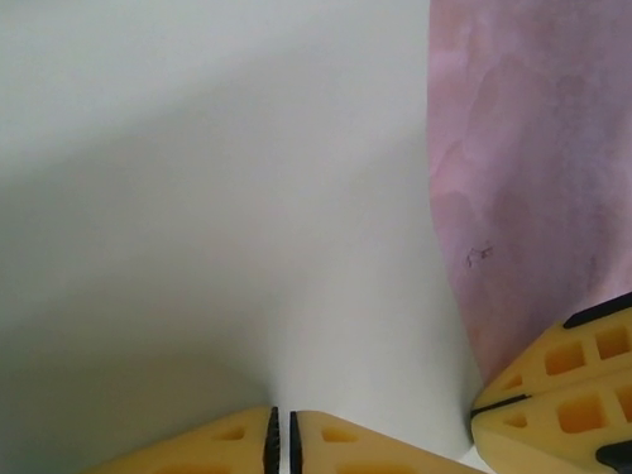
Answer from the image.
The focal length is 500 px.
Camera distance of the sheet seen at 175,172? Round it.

8cm

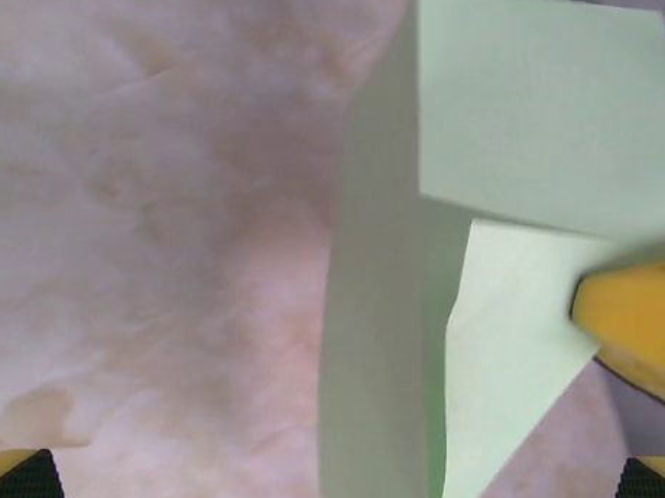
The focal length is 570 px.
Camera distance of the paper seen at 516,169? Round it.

18cm

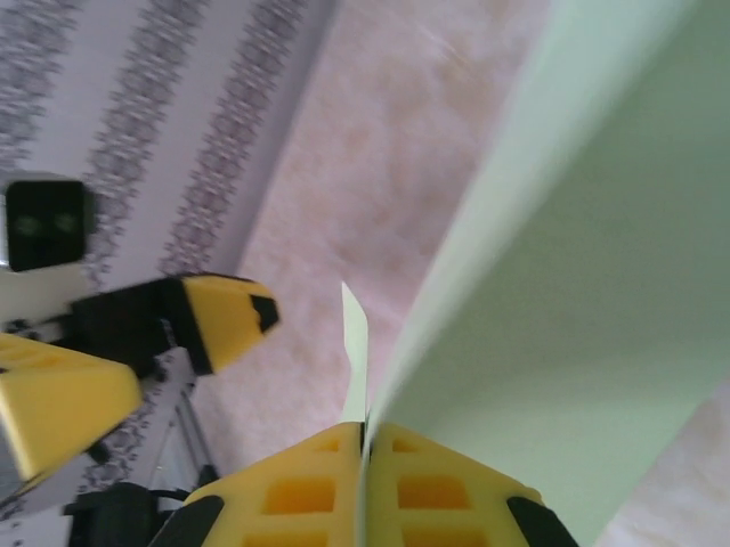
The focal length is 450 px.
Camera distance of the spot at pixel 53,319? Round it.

22cm

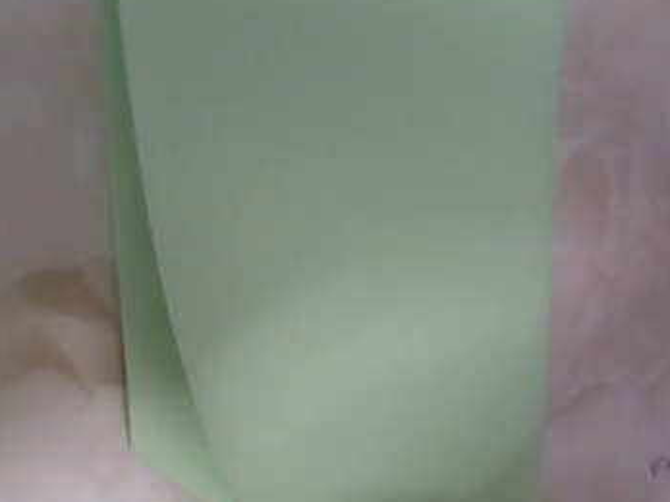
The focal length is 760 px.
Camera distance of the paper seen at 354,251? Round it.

15cm

